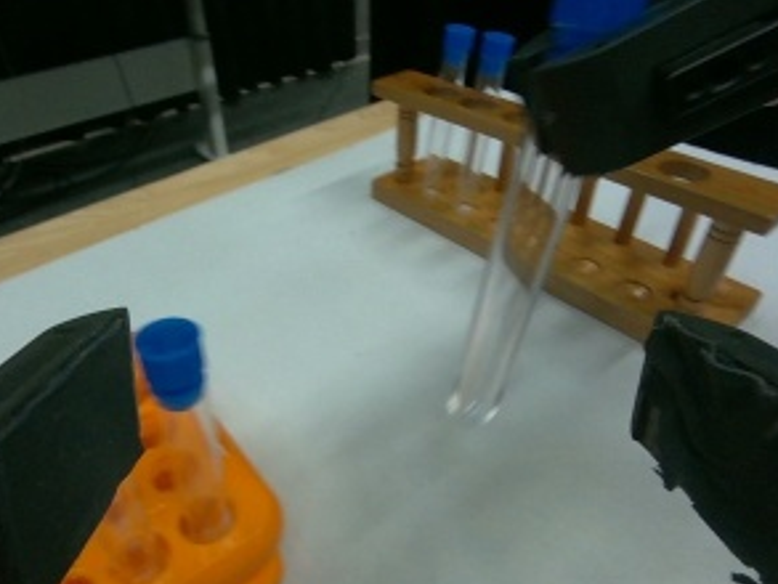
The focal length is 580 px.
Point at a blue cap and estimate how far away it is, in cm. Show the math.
Position in the image: (168, 349)
Opposite edges: (164, 319), (178, 411)
Size in pixels = √((178 − 164)² + (411 − 319)²) = 93 px
Real size ≈ 2.3 cm
Depth = focal length × real size ÷ size in pixels = 580 × 2.3 ÷ 93 = 14.3 cm
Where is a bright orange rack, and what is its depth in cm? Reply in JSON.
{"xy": [216, 582], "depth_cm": 17.1}
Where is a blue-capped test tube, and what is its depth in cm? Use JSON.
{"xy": [458, 38], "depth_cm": 33.0}
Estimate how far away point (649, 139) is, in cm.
10.8
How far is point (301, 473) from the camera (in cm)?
24.8
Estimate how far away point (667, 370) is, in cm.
8.3
